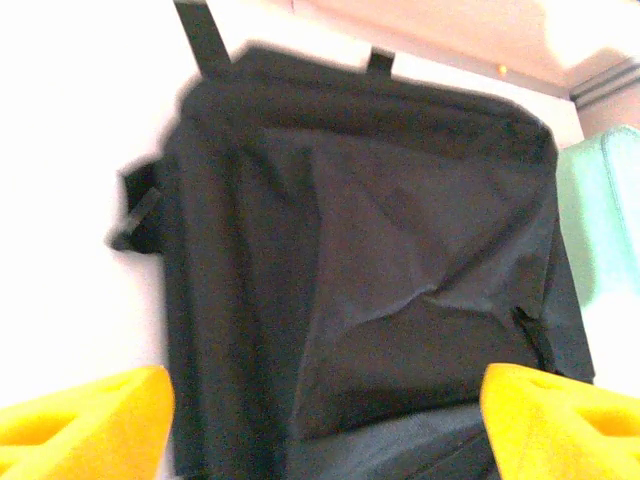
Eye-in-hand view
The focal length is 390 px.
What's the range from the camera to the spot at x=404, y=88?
251 millimeters

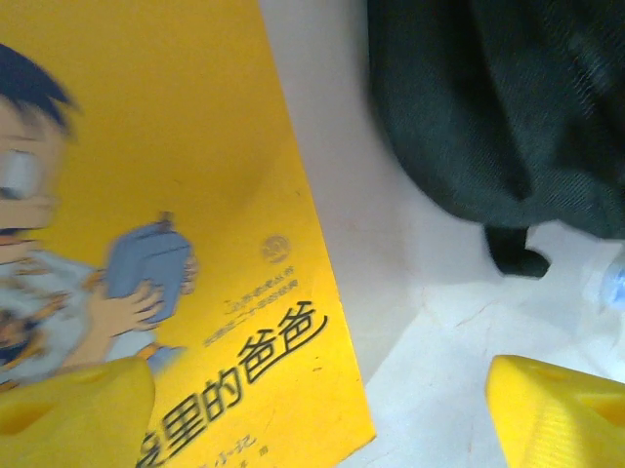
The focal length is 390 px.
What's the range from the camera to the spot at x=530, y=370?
81 millimeters

